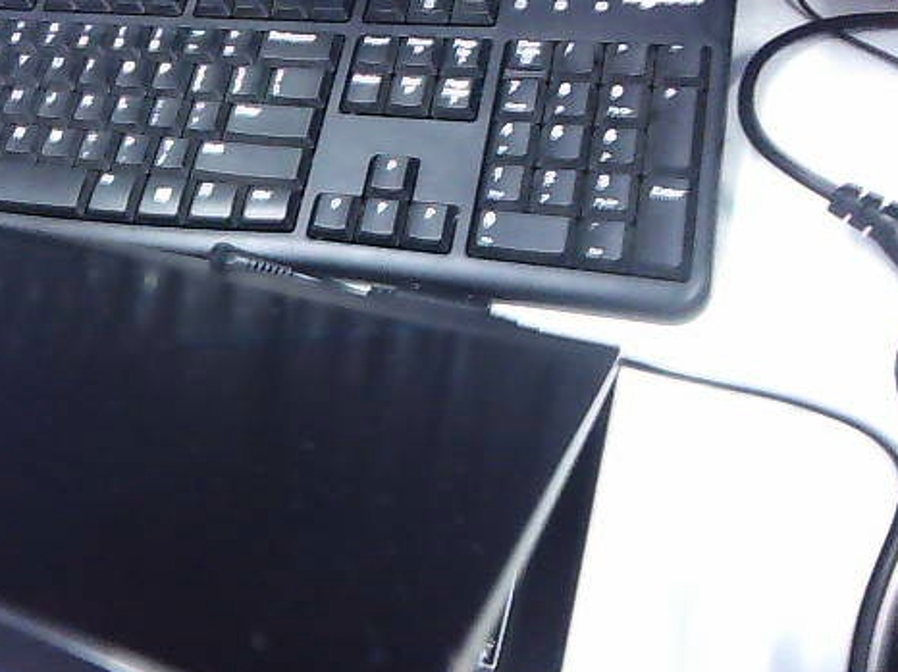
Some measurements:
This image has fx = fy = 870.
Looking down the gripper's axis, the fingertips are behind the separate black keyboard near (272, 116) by 27.7 cm.
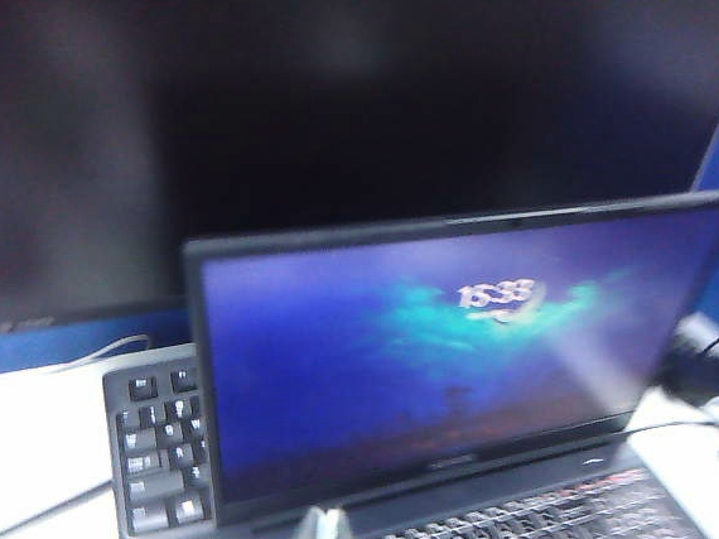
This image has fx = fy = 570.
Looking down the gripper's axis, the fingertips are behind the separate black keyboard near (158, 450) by 25.7 cm.
